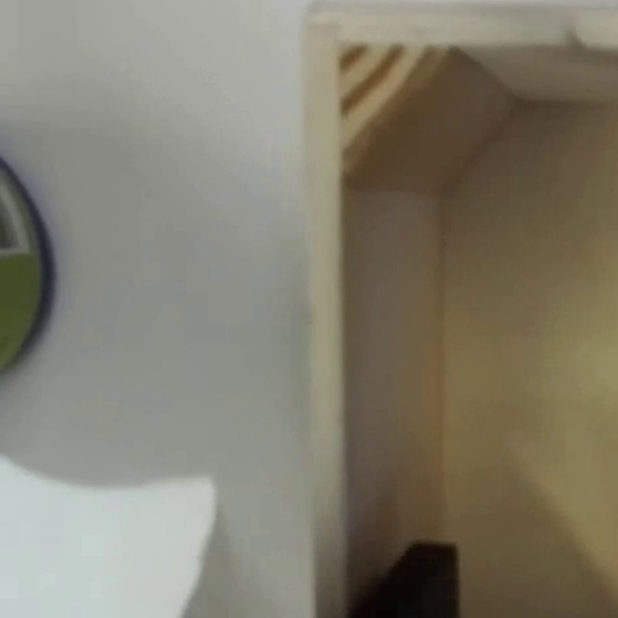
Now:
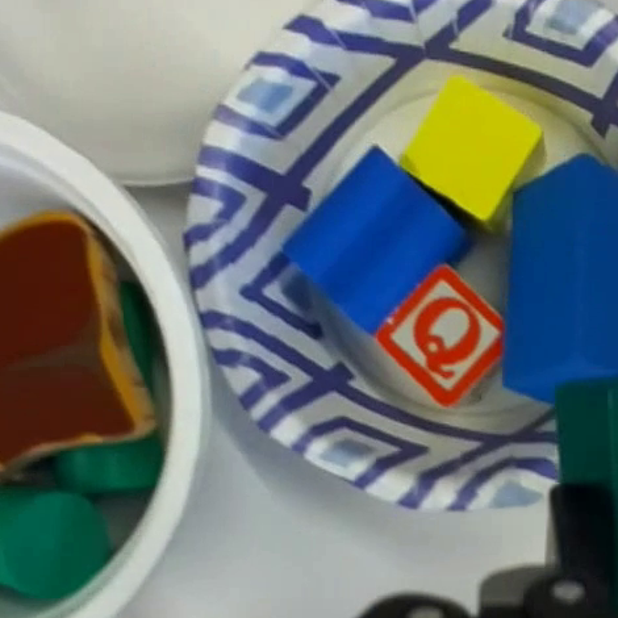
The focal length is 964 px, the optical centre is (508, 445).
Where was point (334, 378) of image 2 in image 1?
out of view
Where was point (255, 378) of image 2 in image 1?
out of view
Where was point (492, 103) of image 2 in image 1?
out of view
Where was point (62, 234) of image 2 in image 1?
out of view
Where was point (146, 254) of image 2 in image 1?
out of view
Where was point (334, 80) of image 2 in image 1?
out of view
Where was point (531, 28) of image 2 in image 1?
out of view
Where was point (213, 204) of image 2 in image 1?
out of view
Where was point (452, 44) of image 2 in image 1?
out of view
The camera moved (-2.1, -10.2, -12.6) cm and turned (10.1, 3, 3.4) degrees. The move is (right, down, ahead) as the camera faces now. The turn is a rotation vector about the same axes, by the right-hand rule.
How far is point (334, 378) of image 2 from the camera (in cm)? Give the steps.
In image 1: out of view, so can't triangulate
Depth ~ 28.5 cm
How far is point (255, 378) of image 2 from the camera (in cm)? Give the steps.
In image 1: out of view, so can't triangulate
Depth ~ 26.4 cm
